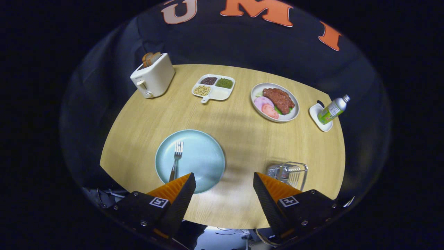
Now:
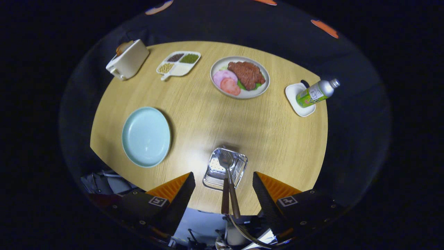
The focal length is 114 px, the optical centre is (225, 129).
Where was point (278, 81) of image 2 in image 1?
[302, 104]
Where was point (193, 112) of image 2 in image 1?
[241, 136]
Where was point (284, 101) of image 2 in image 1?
[310, 121]
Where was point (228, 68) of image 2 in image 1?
[263, 95]
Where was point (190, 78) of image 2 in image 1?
[231, 103]
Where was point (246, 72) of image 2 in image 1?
[280, 98]
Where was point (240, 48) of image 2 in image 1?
[264, 75]
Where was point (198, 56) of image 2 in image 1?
[232, 81]
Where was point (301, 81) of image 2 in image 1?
[317, 101]
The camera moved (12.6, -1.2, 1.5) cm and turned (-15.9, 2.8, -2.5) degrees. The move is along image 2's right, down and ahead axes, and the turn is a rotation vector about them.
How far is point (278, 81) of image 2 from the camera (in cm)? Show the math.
In image 1: (302, 104)
Lens distortion: too large to triangulate
Depth by eye: about 35.3 cm
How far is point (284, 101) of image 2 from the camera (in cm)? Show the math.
In image 1: (310, 121)
Lens distortion: too large to triangulate
Depth by eye: about 34.1 cm
